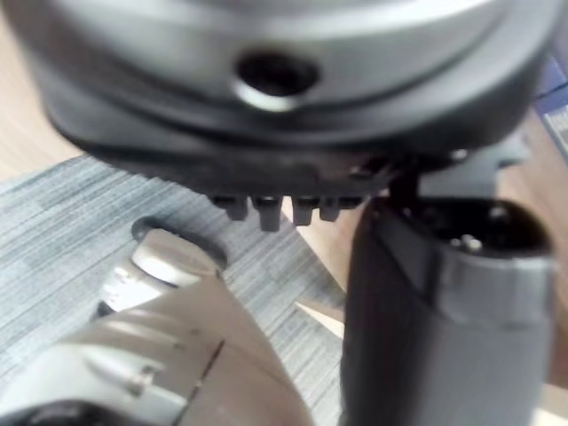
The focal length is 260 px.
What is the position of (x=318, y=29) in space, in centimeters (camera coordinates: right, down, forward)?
(0.3, -3.0, 3.8)

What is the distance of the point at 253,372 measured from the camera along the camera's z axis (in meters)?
0.16

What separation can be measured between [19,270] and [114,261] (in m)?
0.15

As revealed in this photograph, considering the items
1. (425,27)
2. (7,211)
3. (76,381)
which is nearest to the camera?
(425,27)

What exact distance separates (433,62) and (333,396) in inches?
28.60

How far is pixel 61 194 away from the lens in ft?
1.60

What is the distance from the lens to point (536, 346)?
46 millimetres

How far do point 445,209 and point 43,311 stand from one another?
2.117ft

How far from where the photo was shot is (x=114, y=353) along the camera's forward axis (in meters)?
0.14

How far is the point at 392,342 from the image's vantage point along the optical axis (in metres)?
0.05

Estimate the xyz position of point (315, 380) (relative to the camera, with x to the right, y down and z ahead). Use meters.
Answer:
(0.044, 0.347, 0.621)

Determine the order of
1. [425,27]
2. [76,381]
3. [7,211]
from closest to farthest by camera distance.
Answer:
[425,27]
[76,381]
[7,211]

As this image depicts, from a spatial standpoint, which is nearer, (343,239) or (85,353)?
(85,353)

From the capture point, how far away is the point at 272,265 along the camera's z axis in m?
0.61

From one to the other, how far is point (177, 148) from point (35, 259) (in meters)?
0.61

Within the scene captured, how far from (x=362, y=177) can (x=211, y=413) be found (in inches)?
5.35

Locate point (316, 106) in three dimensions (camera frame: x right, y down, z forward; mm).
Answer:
(4, -22, 46)

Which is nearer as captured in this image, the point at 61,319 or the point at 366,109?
the point at 366,109

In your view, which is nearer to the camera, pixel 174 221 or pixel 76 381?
pixel 76 381

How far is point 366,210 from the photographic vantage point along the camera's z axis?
6.5 cm

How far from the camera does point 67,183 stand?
0.49 m

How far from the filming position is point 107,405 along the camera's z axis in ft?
0.40

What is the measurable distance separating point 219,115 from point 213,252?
551 mm
